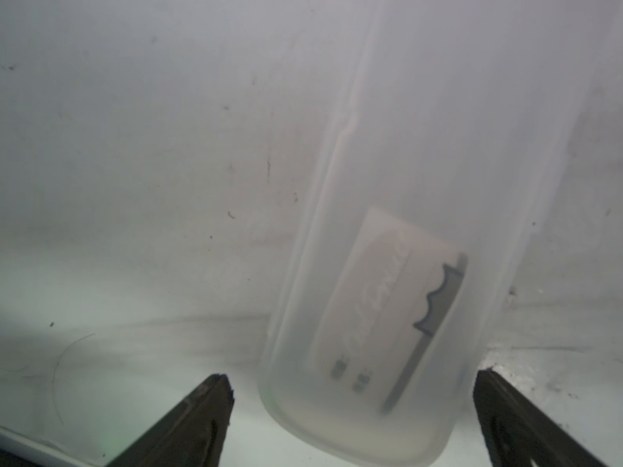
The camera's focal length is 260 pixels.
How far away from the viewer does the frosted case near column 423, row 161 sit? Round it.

9 centimetres, roughly.

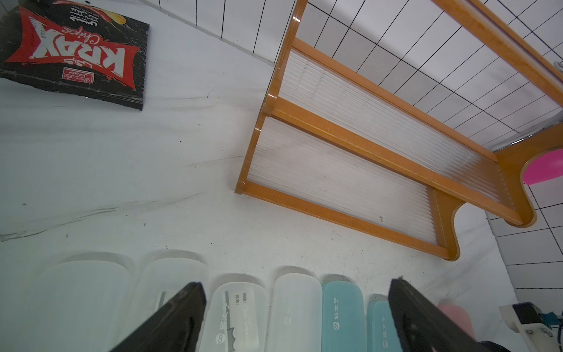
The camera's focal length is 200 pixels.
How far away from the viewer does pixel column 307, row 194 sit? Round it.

37 centimetres, roughly.

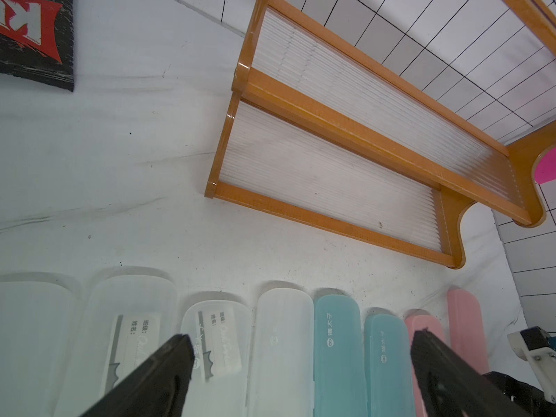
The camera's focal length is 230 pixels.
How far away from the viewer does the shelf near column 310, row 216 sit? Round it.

35 centimetres, roughly.

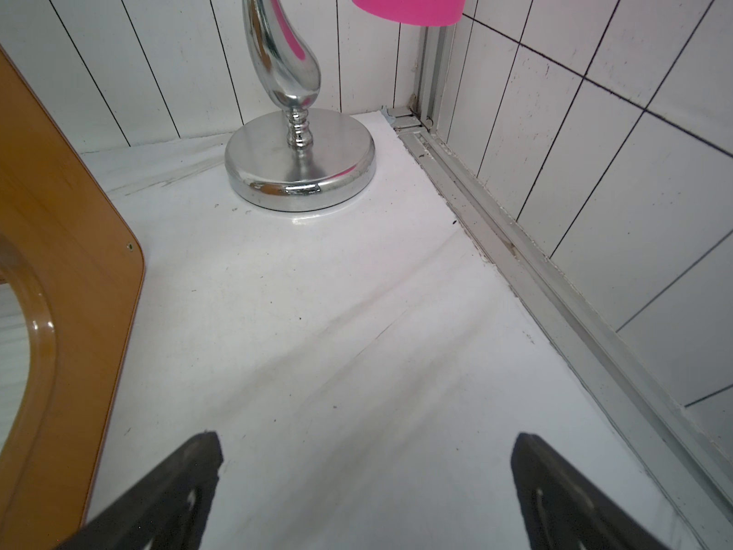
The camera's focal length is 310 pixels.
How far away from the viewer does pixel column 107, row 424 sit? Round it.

16 centimetres, roughly.

